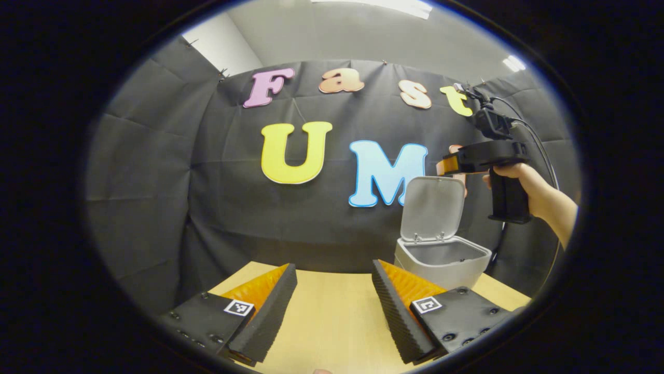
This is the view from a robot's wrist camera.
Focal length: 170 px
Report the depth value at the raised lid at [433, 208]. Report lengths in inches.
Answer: 16.3 inches
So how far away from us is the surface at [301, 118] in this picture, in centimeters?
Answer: 70.4 centimeters
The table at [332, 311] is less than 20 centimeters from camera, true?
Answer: no
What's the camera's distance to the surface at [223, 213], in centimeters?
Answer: 70.5 centimeters
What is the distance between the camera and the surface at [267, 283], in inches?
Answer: 3.9 inches
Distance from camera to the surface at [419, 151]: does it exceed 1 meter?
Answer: no
